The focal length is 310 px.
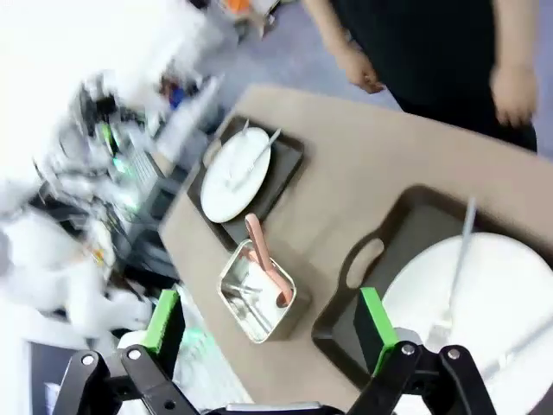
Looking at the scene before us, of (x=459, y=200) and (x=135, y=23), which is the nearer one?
(x=459, y=200)

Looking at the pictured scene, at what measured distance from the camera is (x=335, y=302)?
1.504 ft

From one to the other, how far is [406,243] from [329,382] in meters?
0.239

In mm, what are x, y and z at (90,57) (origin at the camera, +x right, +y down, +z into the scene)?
(-2487, -2059, 3269)

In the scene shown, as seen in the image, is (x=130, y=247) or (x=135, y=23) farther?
(x=135, y=23)

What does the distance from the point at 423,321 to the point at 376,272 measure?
10.8 cm

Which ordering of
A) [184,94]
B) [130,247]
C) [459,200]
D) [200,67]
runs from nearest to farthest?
[459,200] → [130,247] → [184,94] → [200,67]

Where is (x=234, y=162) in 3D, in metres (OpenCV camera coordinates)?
(-0.114, -0.132, 0.824)

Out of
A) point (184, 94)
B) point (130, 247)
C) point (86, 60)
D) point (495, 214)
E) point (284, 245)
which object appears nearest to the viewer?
point (495, 214)

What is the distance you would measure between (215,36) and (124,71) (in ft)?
4.643

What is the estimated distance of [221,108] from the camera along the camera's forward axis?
2.594 metres

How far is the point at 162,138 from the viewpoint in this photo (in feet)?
7.030

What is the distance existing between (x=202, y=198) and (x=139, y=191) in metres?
1.287

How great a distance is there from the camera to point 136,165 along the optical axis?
2265mm

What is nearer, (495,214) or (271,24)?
(495,214)

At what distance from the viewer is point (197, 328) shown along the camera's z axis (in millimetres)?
935

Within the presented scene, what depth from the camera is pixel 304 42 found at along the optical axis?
2727 millimetres

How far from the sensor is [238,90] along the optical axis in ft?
10.763

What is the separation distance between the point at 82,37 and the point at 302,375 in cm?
445.3

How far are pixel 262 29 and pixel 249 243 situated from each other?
3.864 meters

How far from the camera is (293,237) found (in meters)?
0.595

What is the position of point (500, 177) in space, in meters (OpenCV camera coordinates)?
(0.309, -0.048, 0.354)

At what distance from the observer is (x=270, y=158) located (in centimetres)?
73.5
